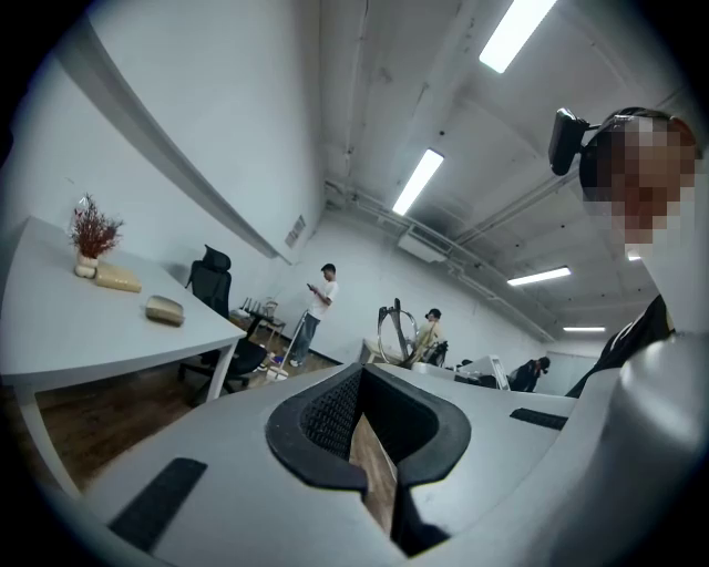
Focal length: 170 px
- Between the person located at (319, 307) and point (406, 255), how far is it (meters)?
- 2.26 m
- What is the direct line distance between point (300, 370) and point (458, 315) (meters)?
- 3.53 m
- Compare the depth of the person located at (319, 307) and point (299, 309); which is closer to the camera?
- the person located at (319, 307)
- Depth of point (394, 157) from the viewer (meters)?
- 2.06 m
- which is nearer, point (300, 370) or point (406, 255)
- point (300, 370)
